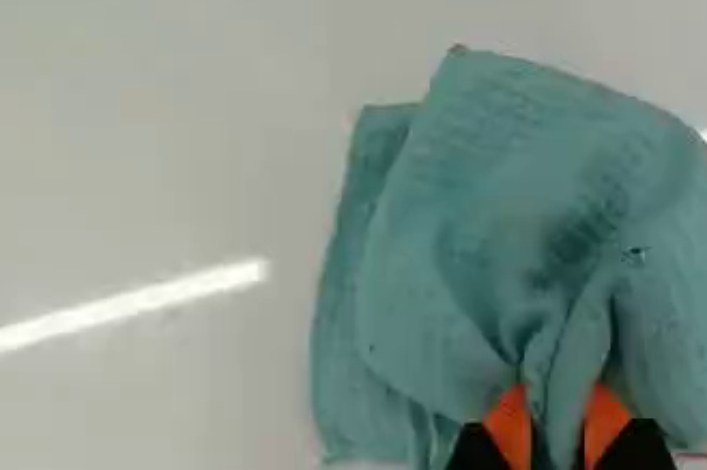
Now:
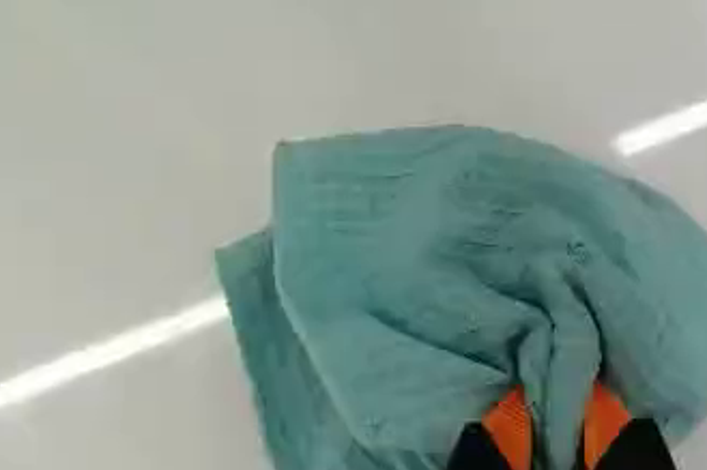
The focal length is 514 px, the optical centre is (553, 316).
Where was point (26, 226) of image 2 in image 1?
[217, 171]
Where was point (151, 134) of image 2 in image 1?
[348, 96]
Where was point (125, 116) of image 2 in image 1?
[323, 76]
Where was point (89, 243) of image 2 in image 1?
[280, 196]
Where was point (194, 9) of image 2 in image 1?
out of view
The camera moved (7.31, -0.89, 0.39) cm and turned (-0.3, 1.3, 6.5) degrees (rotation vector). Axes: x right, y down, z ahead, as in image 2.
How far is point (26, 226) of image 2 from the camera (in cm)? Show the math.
In image 1: (217, 171)
Lens distortion: too large to triangulate
Depth ~ 23.0 cm
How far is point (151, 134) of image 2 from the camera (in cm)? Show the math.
In image 1: (348, 96)
Lens distortion: small
Without the rotation = (348, 96) rotated by (0.3, -1.3, -6.5) degrees = (310, 116)
Disparity in x = 310 - 151 = 159 px
Pixels from centre = 310 - 553 = -243 px
Depth = (focal length * move right - pixels from centre * move ahead) / disparity = (514 * 7.31 - (-243) * 0.39) / 159 = (3757.34 - (-94.77)) / 159 = 3852.11 / 159 = 24.2 cm
